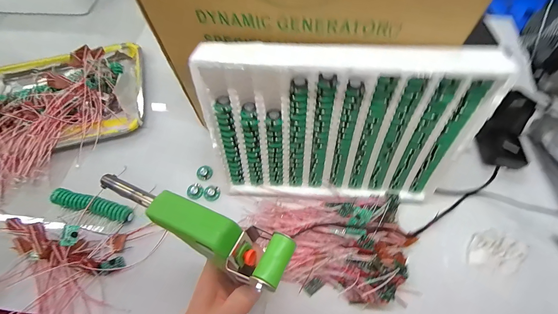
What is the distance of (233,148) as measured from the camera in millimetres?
398

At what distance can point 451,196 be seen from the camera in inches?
17.62

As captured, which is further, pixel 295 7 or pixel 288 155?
pixel 288 155

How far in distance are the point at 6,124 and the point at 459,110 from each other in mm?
772

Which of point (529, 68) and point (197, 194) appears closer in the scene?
point (197, 194)

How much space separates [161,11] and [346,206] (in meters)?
0.381

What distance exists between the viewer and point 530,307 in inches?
14.60

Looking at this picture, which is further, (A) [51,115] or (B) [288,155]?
(A) [51,115]

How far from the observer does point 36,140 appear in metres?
0.504

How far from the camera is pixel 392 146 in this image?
14.61 inches

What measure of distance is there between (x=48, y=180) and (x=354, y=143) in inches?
21.89

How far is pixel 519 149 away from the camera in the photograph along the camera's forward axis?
476 millimetres

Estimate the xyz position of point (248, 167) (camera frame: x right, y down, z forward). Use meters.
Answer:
(-0.049, 0.018, 0.427)

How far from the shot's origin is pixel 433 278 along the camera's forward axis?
388mm

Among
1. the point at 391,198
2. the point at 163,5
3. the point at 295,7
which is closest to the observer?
the point at 295,7

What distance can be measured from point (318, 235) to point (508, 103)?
1.323ft

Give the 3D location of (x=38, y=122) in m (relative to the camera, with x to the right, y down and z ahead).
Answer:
(-0.463, -0.066, 0.508)

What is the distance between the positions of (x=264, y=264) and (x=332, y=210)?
0.273 meters

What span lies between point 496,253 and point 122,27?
1.076 meters

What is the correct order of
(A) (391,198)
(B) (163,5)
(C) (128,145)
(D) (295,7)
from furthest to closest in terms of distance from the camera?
1. (C) (128,145)
2. (A) (391,198)
3. (B) (163,5)
4. (D) (295,7)

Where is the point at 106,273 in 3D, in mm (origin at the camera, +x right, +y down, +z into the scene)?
(-264, 179, 404)

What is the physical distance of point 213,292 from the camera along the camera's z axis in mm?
268

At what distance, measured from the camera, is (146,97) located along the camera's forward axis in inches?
22.25
